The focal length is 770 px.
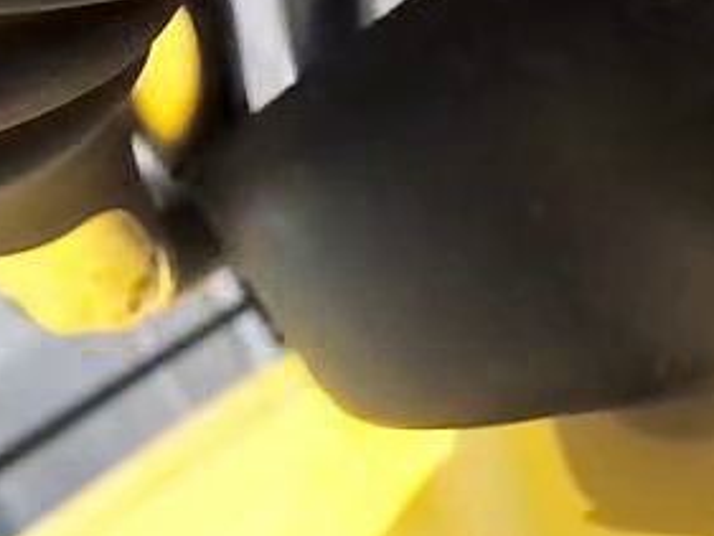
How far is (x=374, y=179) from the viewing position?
0.086 m

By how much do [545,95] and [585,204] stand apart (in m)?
0.012

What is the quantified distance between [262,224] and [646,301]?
4.6 cm

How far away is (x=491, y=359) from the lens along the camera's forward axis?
3.68 inches

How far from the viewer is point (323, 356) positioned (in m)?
0.106

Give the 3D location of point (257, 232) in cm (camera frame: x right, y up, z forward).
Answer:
(-1.3, 0.5, 9.8)

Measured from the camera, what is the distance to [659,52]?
0.070 meters

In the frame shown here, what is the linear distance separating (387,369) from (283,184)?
28 millimetres

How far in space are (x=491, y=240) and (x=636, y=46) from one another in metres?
0.026

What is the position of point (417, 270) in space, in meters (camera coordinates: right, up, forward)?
(0.007, 0.000, 0.091)

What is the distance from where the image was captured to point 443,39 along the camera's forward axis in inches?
2.99

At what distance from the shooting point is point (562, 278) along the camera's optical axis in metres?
0.084

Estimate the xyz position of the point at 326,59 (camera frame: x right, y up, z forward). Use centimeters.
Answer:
(-0.3, 2.4, 8.6)

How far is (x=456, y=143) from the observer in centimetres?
8.1

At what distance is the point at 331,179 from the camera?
0.089 metres

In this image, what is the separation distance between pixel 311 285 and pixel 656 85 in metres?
0.048

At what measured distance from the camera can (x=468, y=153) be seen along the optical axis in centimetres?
8.1
